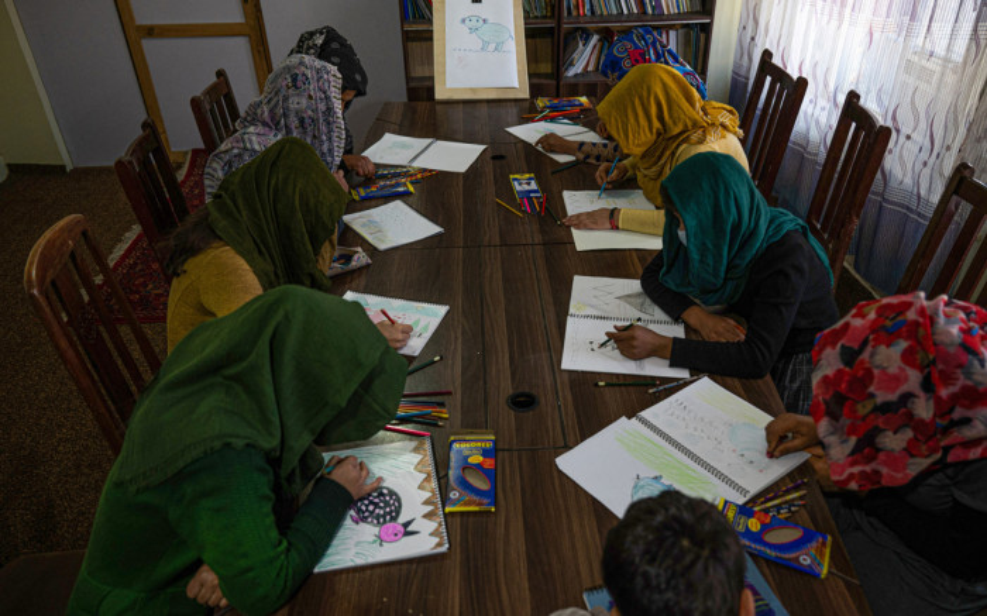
1. Report the depth value at the girl wearing headscarf at (x=736, y=279). Measure in metres. Tell me briefly.
Close to 1.72 m.
2. Depth to pixel (x=303, y=165), please. Measure in metres. Tell me briefly.
Roughly 1.73 m.
3. What's the distance from my viewpoint to the pencil box at (x=779, y=539), in metres? Tell me briefly.
Depth: 1.21 m.
4. Along the viewing direction, how far away is the green headscarf at (x=265, y=389), in metres? Tell me briefly.
Roughly 1.11 m.
5. How far do you reckon the spiral notebook at (x=680, y=451) is from the girl wearing headscarf at (x=736, y=279), in metres? Tell me briefly.
~0.51 m
6. What is the depth separation between the spiral notebook at (x=680, y=451) and pixel (x=652, y=168), the farther of the two, in metres? Tell me briefly.
Pixel (x=652, y=168) sits 0.90 m further back.
7. Are the camera and pixel (x=475, y=410) separated by more than 3 m? Answer yes or no.
No.
